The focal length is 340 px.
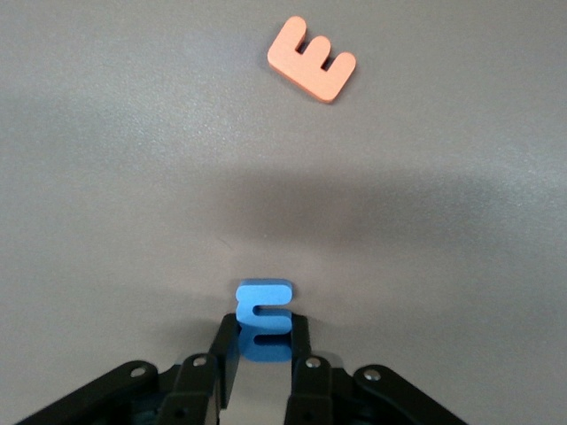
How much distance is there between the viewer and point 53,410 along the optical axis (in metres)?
0.094

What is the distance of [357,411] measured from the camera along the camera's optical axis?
4.14 inches

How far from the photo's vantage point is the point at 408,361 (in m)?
0.160

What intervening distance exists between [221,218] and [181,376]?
6.5 cm

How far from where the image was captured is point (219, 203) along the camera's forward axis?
0.149 metres

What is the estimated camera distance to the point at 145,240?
15.2cm

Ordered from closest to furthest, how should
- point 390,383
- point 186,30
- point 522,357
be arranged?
point 390,383
point 186,30
point 522,357

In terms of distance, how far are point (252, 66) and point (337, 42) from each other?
0.036 meters

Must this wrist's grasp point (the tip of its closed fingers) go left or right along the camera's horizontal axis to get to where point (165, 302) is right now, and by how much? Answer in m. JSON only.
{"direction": "left", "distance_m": 0.045}

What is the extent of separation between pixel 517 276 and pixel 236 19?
0.540 ft

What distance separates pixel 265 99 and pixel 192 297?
0.093 metres

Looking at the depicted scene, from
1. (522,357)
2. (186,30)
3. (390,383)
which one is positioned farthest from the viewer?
(522,357)

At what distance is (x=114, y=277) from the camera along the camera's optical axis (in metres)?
0.155

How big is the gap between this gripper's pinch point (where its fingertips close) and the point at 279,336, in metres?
0.016

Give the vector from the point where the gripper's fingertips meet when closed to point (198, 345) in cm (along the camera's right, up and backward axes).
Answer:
(-3.1, 0.2, 0.5)

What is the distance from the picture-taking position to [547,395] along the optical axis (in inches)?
6.37

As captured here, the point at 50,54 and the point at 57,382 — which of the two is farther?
the point at 57,382

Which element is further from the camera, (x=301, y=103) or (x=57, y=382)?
(x=57, y=382)

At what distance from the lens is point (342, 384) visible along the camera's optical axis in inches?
4.44

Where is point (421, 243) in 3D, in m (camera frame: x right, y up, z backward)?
(0.060, -0.012, -0.151)

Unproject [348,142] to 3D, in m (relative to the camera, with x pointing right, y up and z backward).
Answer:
(0.026, 0.031, -0.145)

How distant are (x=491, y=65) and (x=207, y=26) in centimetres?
11.7

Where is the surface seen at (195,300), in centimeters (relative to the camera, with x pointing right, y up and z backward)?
(-4.1, -3.8, -15.6)

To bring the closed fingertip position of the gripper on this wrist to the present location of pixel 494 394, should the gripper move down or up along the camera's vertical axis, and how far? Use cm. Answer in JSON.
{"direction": "down", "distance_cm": 2.3}

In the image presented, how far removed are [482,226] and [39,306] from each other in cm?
20.4

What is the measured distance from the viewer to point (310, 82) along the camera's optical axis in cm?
13.4

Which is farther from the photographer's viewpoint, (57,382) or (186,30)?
(57,382)
